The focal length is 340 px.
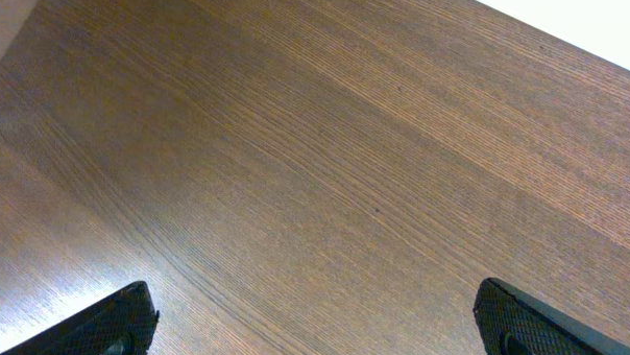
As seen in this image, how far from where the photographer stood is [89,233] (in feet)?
1.31

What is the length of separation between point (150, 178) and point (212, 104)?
0.363 feet

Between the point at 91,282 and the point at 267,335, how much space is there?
0.716 feet

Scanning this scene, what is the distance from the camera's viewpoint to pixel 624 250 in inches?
11.80

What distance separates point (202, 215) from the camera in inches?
14.81

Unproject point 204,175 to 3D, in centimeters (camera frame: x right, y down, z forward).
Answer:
(-12.3, -0.2, 38.2)

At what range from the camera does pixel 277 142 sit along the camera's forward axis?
0.37 metres

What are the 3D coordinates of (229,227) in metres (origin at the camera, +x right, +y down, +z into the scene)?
(-0.092, 0.054, 0.369)

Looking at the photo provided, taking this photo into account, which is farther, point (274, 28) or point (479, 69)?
point (274, 28)

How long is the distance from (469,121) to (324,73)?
0.524 ft

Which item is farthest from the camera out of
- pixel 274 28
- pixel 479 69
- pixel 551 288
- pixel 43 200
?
pixel 43 200

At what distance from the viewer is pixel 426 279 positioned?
327 mm

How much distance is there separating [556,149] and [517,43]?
0.375 feet

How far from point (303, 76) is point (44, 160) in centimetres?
34.1

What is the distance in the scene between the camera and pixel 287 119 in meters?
0.37

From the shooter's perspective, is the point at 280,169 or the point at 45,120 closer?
the point at 280,169

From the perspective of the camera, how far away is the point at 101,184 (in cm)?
40.4

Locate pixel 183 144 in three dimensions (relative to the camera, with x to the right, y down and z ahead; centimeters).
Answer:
(-15.2, -3.8, 39.1)

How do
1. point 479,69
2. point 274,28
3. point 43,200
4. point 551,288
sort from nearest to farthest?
point 551,288, point 479,69, point 274,28, point 43,200

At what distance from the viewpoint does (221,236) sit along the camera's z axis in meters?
0.37

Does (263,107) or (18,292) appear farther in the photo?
(18,292)

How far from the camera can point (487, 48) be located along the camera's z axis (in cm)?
34.4

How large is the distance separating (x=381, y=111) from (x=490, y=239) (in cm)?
16.6
